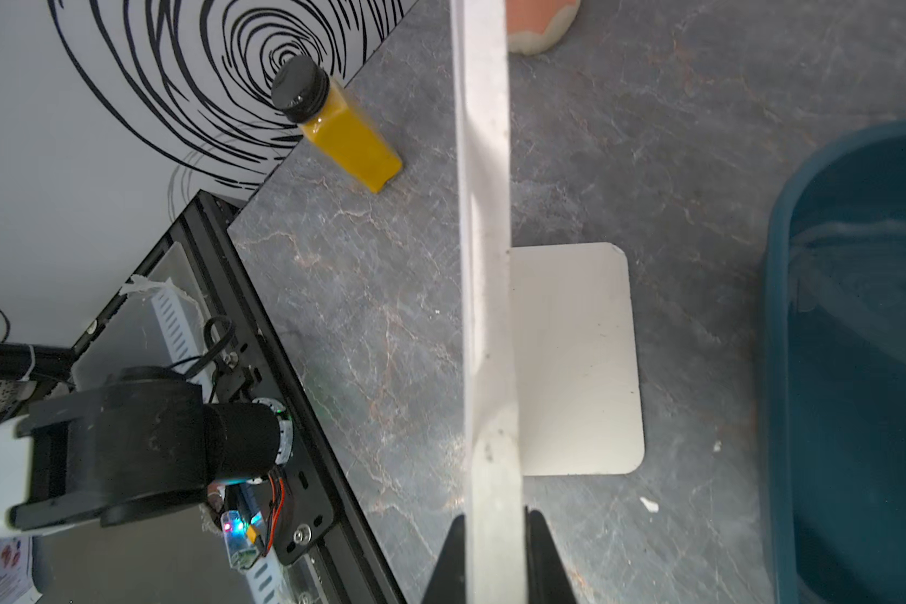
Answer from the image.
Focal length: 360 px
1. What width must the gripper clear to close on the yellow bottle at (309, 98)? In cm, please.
4.1 centimeters
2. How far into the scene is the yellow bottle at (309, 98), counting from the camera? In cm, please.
26.1 centimeters
